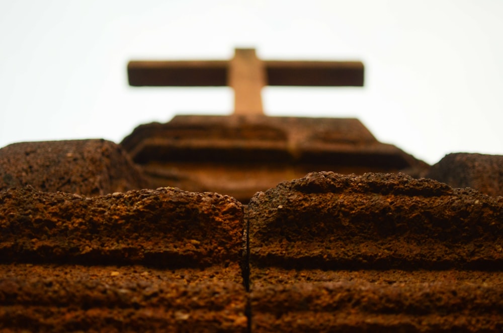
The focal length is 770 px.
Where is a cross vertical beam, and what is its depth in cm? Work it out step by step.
Position in the image: (247, 81)
Endpoints: (245, 49), (249, 113)
Size in the image = sqrt((249 - 245)^2 + (113 - 49)^2) = 64 px
Real size: about 23.5 cm
Depth = focal length * real size / size in the image = 770 * 23.5 / 64 = 282.7 cm
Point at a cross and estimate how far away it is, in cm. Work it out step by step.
Position in the image: (246, 75)
Endpoints: (129, 75), (362, 77)
Size in the image = sqrt((362 - 129)^2 + (77 - 75)^2) = 233 px
Real size: about 90.2 cm
Depth = focal length * real size / size in the image = 770 * 90.2 / 233 = 298.1 cm
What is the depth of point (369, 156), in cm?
215.3
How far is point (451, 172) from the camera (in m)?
1.787
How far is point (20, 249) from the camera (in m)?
1.521
